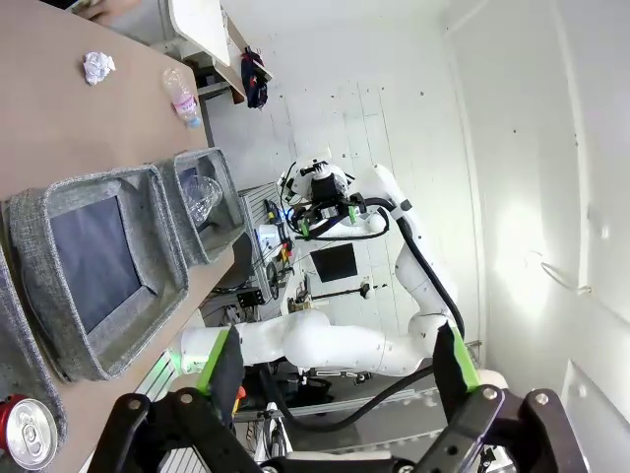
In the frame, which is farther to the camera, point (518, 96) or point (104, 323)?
point (518, 96)

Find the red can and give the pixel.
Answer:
[25,432]

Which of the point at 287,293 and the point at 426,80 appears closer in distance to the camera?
the point at 287,293

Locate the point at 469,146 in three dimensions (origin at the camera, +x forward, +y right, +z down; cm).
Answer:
(317.9, 146.9, -93.1)

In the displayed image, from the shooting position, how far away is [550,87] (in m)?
1.707

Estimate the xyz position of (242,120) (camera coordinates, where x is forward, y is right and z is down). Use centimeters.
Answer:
(335.1, -74.0, -120.1)

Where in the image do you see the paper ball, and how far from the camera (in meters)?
(97, 67), 0.432 meters

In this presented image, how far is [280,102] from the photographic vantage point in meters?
3.245

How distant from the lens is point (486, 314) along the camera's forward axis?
3482 millimetres

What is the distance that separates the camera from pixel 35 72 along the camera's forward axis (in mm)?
325

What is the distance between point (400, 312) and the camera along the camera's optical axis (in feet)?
12.092

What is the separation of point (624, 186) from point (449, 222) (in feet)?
6.932

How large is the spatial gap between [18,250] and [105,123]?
1.007ft

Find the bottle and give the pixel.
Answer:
(183, 99)

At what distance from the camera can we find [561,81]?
1582mm

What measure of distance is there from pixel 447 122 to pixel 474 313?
2.048 metres

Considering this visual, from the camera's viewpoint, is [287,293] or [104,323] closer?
[104,323]

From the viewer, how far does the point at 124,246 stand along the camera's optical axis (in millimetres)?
513

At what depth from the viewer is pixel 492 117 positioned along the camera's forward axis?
257.1 centimetres

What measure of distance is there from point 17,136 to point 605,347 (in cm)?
252.6
